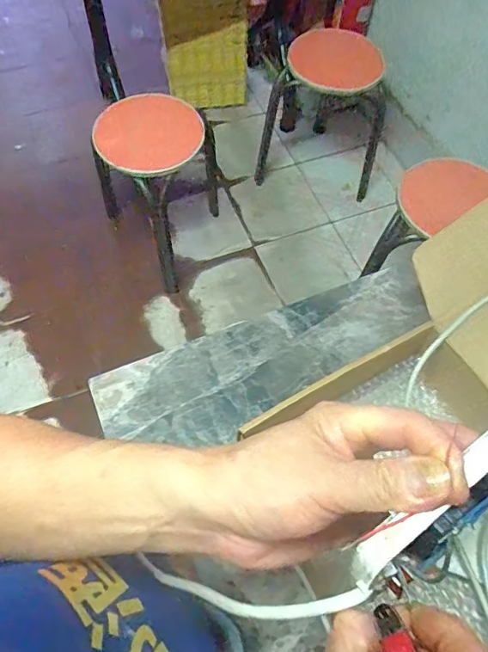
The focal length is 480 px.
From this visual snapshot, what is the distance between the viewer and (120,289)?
4.913 ft

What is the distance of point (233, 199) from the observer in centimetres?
170.8

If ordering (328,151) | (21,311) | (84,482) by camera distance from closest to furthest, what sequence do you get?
(84,482) < (21,311) < (328,151)

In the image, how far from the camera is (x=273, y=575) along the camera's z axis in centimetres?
53.3

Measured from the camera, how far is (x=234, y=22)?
1.599m

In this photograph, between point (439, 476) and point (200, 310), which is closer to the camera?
point (439, 476)

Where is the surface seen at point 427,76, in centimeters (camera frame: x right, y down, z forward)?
(60.6, -82.2, 158.5)

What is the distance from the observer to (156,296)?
4.946 feet

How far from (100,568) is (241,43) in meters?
1.772

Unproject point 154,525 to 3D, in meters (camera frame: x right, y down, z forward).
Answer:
(-0.048, 0.106, 0.256)

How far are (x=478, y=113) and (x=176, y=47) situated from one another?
3.461 feet

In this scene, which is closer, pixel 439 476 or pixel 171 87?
pixel 439 476

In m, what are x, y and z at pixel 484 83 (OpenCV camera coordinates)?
(0.768, -0.776, 1.533)

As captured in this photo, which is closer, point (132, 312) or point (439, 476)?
point (439, 476)

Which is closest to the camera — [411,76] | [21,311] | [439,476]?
[439,476]

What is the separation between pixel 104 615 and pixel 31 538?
67mm

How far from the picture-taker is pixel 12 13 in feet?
6.203

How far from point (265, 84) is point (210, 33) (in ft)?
1.013

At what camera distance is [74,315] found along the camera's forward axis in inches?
57.79

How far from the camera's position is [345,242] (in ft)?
5.308

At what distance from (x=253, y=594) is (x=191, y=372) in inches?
10.63

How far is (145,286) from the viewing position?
1518mm

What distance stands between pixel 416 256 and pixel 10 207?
4.853 feet
